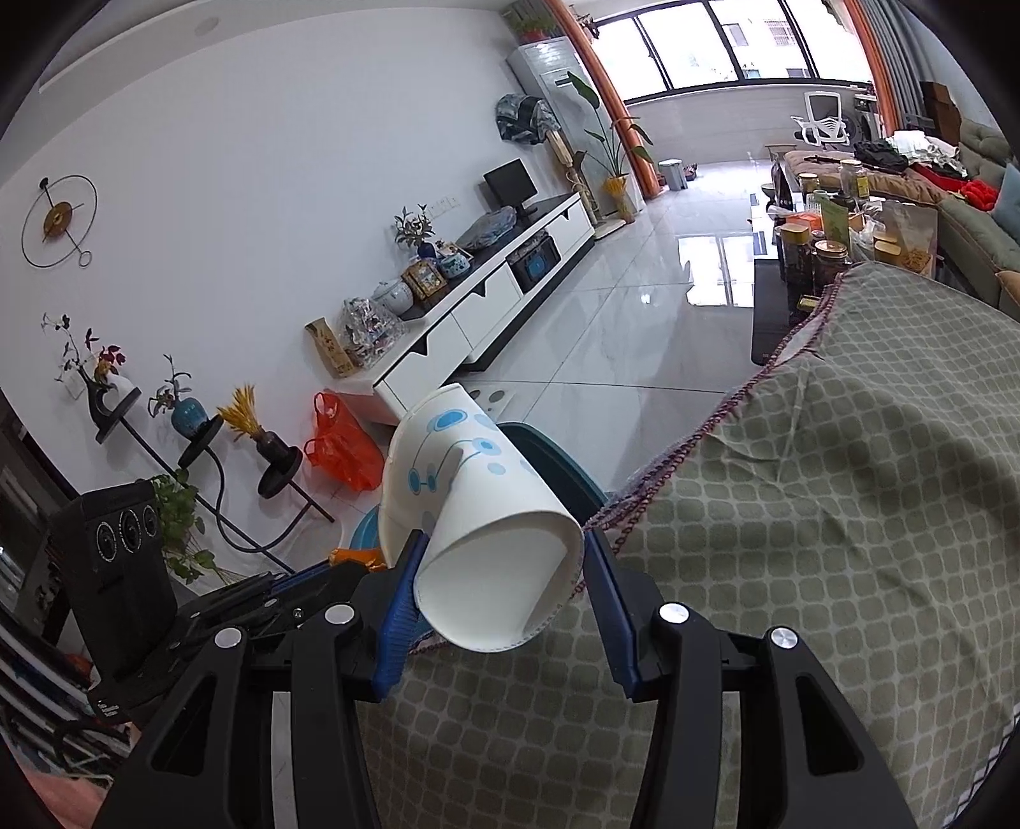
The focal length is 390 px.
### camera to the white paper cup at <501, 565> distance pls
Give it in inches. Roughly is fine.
4 in from the camera.

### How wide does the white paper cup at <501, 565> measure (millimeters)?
It measures about 42 mm.

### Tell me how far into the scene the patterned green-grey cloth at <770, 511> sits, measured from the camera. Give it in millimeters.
I'd estimate 112 mm.

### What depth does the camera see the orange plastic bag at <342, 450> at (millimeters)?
1345 mm from the camera.

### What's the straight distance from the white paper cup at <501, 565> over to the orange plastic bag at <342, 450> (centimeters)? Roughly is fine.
Best guess: 137 cm.

